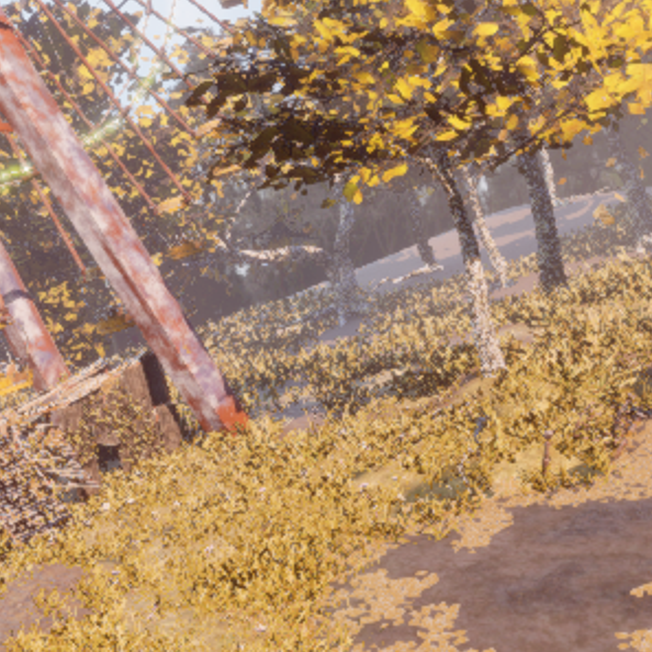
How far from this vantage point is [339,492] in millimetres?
17229

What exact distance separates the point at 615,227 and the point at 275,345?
3415cm

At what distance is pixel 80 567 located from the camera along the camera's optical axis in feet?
51.7

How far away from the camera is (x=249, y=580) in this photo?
45.4 feet

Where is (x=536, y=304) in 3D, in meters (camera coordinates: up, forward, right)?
(1.09, 33.85, 9.17)

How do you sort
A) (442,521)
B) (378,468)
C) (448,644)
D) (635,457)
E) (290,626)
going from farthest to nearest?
1. (378,468)
2. (635,457)
3. (442,521)
4. (290,626)
5. (448,644)

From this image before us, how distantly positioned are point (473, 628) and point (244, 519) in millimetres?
7401

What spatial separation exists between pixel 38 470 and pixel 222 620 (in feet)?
31.8

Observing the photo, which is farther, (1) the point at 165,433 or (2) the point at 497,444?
(1) the point at 165,433

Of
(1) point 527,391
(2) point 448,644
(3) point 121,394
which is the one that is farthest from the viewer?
(3) point 121,394

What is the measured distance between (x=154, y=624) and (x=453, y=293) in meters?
58.4

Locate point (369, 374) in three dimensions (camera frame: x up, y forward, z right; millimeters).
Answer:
(-2061, 31872, 1661)

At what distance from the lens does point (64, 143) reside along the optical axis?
69.6ft

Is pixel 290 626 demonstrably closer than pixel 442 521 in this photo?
Yes

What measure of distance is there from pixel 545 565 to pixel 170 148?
43467 mm

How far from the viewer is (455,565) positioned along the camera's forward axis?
42.4ft

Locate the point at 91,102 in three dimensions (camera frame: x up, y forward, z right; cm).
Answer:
(1720, 5083, -1811)

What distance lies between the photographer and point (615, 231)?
66.7 m

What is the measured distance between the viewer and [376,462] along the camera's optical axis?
60.1ft

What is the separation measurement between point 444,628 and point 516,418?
814cm

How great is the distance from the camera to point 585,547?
41.5 ft

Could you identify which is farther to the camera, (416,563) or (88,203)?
(88,203)

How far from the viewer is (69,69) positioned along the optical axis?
4780 cm
